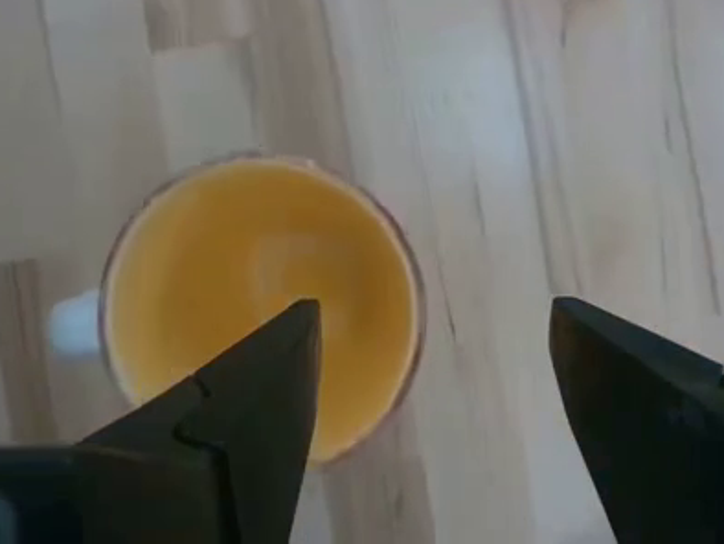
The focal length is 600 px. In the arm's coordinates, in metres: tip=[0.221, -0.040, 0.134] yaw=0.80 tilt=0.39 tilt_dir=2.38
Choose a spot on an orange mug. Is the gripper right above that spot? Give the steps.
Orange mug: at (256, 234)
Going straight down, the gripper lands at: (418, 291)
Offset right in the image: about -0.044 m
Offset up in the image: about 0.015 m
Image right, in the arm's axes = (cos(yaw), sin(yaw)) = (cos(0.80), sin(0.80)) = (0.697, 0.717)
Image up, in the arm's axes = (-sin(yaw), cos(yaw)) = (-0.717, 0.697)
Move = offset right * image right + offset up * image up = -0.044 * (0.697, 0.717) + 0.015 * (-0.717, 0.697) = (-0.041, -0.021) m
New position = tip + move = (0.221, -0.040) + (-0.041, -0.021) = (0.180, -0.061) m
Distance to move = sqrt((-0.041)^2 + (-0.021)^2) = 0.046 m
Lined up (within 0.02 m)? 0.046 >= 0.02, so no
